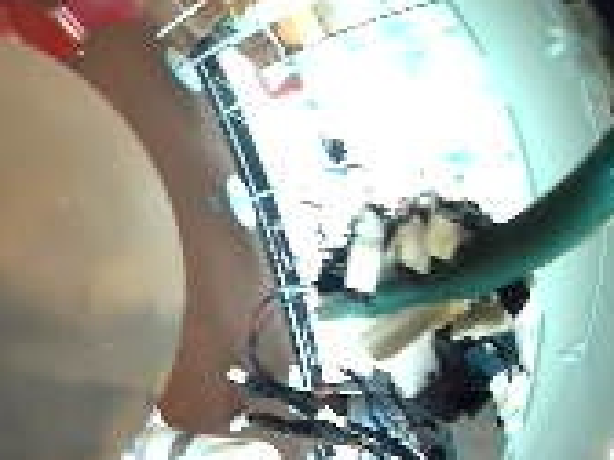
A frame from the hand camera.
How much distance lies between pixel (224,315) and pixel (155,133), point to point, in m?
~1.63 metres
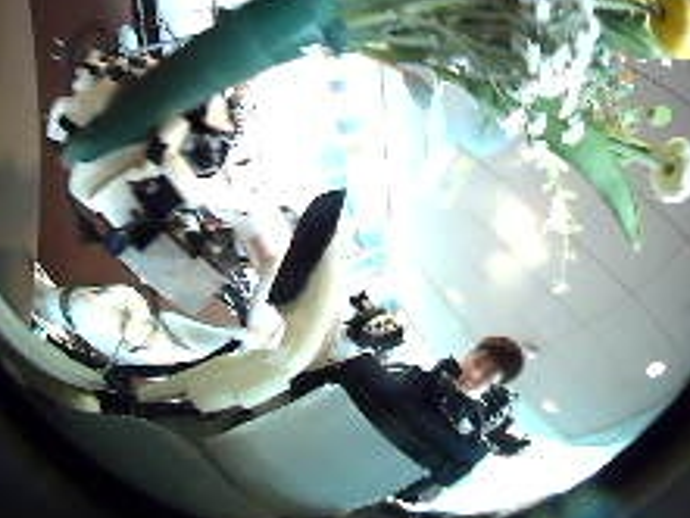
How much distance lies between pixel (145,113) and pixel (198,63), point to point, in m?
~0.04 metres
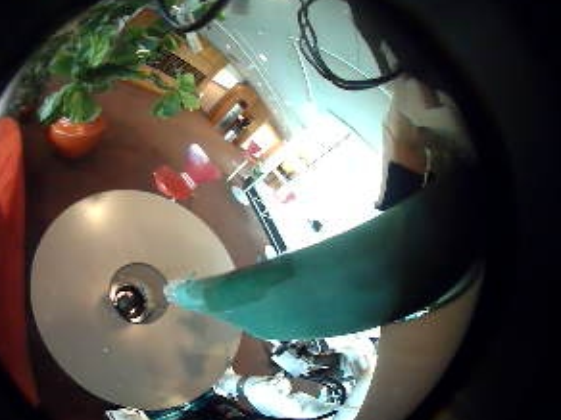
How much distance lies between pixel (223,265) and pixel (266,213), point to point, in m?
~3.12 metres
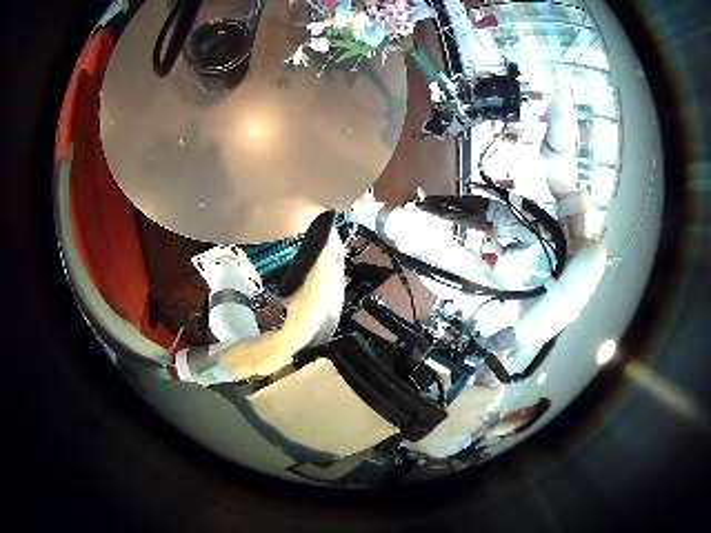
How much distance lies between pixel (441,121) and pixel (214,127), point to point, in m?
~0.48 metres
